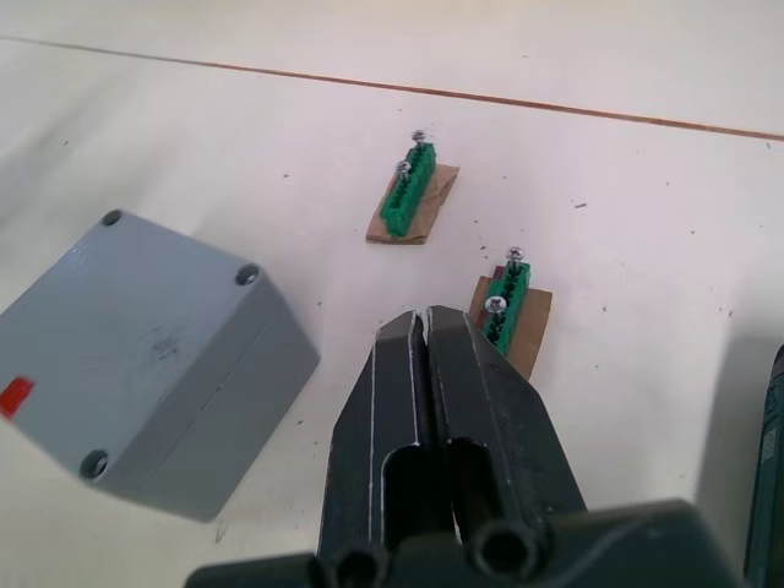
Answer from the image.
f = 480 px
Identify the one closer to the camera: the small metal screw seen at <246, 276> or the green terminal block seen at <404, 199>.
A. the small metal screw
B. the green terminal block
A
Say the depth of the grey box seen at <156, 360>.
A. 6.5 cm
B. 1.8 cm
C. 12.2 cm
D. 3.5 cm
C
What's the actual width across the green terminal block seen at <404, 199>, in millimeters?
13 mm
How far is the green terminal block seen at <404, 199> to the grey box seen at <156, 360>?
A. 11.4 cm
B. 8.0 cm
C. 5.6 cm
A
